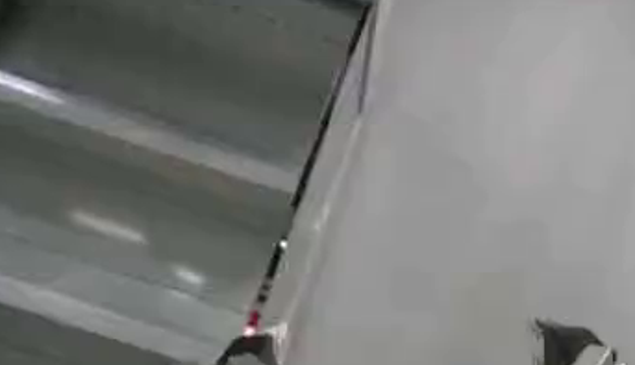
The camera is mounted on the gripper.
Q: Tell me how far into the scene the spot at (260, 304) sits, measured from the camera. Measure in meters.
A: 0.958 m.
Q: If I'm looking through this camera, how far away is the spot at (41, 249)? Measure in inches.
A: 56.8 in.
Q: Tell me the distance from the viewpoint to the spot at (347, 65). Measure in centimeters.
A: 103.9 cm.
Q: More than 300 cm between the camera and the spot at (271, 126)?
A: No.
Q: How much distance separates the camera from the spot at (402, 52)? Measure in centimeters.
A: 176.1 cm.
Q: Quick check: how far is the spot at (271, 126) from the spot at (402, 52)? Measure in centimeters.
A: 50.1 cm.
